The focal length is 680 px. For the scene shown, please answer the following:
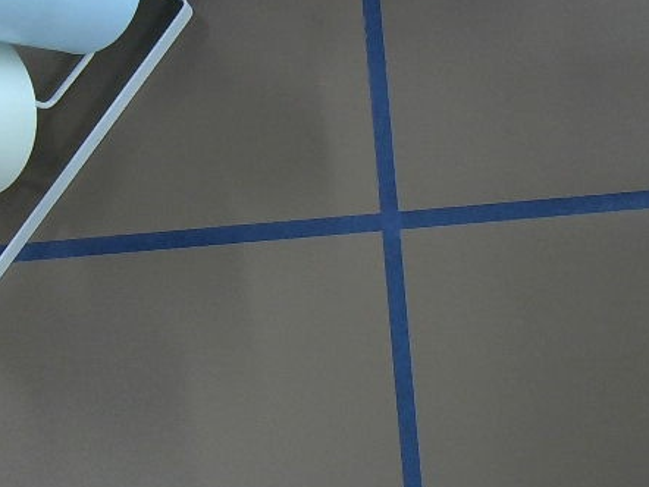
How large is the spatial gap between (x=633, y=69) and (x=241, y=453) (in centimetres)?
30.0

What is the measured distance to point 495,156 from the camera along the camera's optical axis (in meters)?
0.370

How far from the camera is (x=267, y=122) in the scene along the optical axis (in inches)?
14.79

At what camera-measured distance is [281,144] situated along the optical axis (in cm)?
37.5

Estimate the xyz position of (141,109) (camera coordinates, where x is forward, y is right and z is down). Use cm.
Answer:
(37.9, -10.0, -7.4)

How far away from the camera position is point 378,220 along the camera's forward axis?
1.222 feet

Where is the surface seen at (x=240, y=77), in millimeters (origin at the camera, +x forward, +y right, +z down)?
(377, -46, -91)

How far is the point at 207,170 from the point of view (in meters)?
0.377

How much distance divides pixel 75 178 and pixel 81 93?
47mm

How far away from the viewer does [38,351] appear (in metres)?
0.380

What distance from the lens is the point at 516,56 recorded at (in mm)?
370

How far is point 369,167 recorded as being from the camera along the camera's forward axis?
0.373 meters

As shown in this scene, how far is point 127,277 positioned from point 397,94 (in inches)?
7.04

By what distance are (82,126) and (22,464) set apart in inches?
7.39

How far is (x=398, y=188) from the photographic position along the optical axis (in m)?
0.372

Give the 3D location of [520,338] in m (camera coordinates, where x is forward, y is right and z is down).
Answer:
(0.368, 0.107, 0.052)

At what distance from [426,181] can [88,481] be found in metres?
0.247

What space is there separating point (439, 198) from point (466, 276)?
0.045 metres
